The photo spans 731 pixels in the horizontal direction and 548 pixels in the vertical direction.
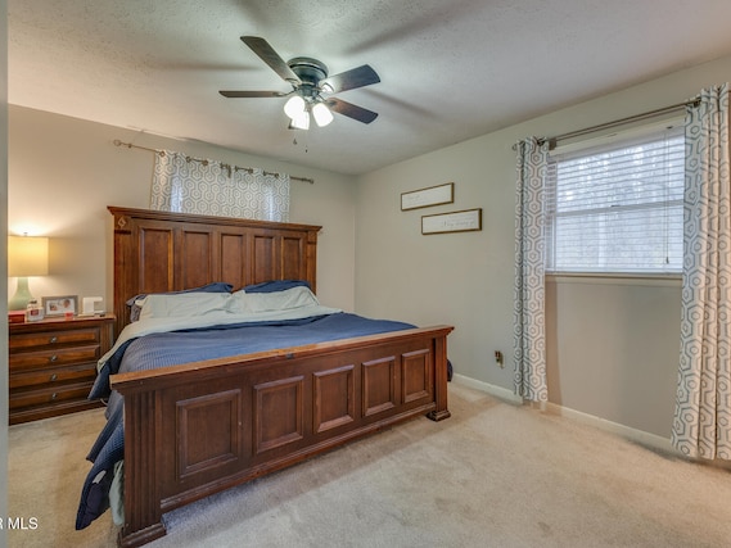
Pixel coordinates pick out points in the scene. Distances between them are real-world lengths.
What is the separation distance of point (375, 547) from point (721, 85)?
3.19m

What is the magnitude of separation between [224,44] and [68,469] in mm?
2673

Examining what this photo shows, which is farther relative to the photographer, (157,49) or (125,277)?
(125,277)

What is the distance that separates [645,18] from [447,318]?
277 centimetres

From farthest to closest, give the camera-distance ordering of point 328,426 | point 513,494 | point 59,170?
point 59,170, point 328,426, point 513,494

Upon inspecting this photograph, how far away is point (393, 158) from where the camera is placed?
4120 millimetres

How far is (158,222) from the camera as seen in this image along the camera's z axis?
345 centimetres

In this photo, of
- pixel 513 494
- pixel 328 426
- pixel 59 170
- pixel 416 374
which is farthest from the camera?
pixel 59 170

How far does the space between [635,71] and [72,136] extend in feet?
14.8

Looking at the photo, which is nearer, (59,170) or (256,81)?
(256,81)

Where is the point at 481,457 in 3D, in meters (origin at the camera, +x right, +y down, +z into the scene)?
(0.74, 1.17, 2.15)

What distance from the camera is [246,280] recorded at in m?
3.93

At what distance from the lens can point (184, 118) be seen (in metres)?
3.10

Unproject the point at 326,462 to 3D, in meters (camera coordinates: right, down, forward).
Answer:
(-0.23, 1.17, 2.13)

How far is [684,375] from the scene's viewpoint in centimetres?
202

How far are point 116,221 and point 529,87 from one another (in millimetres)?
3679

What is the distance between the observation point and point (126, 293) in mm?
3288

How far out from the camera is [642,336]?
2.32 m

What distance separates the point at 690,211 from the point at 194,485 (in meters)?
3.20

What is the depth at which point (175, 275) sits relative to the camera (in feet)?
11.6

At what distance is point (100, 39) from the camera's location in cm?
204

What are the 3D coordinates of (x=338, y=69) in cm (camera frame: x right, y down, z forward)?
(-17, -134, 226)

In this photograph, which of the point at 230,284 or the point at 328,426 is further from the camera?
the point at 230,284
